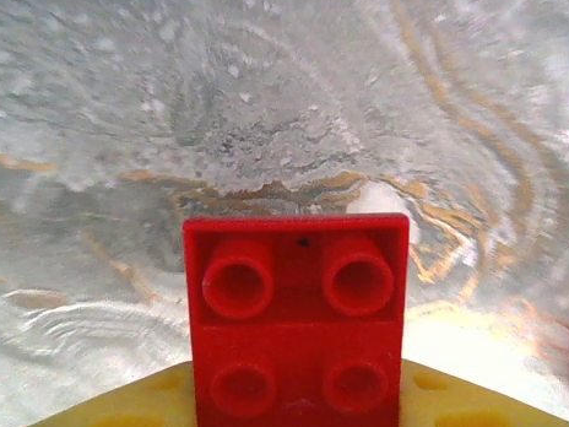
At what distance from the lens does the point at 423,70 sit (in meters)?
0.124

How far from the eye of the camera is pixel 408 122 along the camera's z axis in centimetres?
12.6

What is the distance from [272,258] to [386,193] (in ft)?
0.216

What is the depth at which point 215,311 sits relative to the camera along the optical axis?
6.6 centimetres

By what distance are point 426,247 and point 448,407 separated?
0.068 metres

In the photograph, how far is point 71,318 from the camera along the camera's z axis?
13.0 cm

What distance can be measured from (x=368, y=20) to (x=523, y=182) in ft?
0.201

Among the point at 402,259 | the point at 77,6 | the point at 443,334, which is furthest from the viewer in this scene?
the point at 443,334

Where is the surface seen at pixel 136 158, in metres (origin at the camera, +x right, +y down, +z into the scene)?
(-0.038, -0.014, 0.123)

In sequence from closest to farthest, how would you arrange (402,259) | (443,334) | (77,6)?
(402,259)
(77,6)
(443,334)

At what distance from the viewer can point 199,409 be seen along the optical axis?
0.073 metres

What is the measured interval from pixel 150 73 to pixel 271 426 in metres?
0.087

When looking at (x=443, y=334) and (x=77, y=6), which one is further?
(x=443, y=334)

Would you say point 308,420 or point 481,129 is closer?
point 308,420

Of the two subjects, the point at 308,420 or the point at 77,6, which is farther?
the point at 77,6

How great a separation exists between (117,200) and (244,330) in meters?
0.070

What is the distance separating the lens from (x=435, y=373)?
83 millimetres

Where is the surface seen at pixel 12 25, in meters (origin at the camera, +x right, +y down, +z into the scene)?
(-0.065, -0.045, 0.114)

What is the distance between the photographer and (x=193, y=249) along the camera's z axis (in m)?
0.069

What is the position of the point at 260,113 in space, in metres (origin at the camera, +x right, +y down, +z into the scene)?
(-0.006, -0.026, 0.123)

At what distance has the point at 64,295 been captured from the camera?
5.06 inches

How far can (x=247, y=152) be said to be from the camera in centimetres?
12.5
